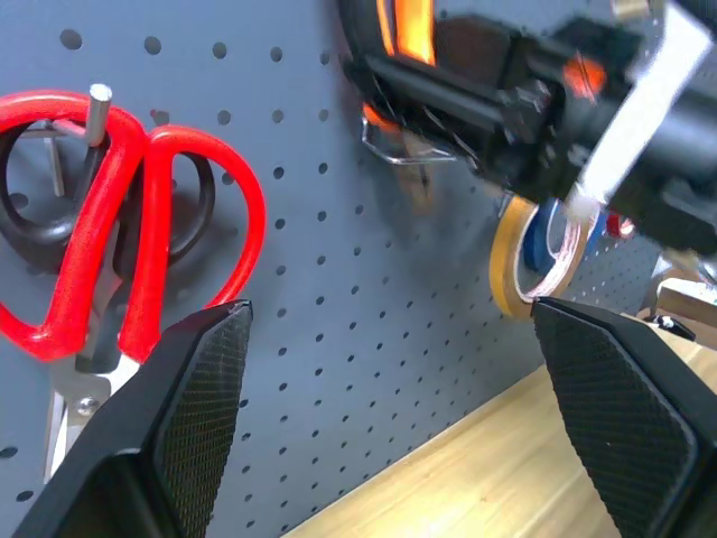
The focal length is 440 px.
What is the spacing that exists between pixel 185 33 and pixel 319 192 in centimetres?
8.7

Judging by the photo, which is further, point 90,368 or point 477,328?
point 477,328

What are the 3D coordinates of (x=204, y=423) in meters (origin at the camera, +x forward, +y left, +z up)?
(0.075, 0.026, -0.026)

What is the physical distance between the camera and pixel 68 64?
0.138 m

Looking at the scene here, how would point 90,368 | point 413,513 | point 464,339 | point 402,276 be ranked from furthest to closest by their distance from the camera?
point 464,339 → point 413,513 → point 402,276 → point 90,368

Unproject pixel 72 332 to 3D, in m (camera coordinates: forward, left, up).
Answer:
(0.123, 0.081, -0.017)

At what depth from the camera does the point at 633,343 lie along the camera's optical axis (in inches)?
2.93

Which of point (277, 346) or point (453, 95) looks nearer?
point (453, 95)

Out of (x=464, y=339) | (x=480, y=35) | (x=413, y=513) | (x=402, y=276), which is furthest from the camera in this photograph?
(x=464, y=339)

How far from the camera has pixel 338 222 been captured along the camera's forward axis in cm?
23.0

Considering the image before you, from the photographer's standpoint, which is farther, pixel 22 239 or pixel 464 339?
pixel 464 339

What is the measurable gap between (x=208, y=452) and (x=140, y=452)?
0.020 m

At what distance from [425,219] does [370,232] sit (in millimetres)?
43

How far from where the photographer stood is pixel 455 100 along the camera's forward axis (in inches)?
6.43

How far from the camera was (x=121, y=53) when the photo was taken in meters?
0.145

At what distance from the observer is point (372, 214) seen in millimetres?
242

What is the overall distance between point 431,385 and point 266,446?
0.144 m

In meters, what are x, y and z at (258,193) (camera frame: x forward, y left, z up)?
(0.154, 0.035, 0.027)

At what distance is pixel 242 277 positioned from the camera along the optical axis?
16.6 cm

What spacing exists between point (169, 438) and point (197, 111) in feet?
0.457

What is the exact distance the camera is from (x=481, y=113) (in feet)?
0.516

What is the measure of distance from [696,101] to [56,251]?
0.198 meters

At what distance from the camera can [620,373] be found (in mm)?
73
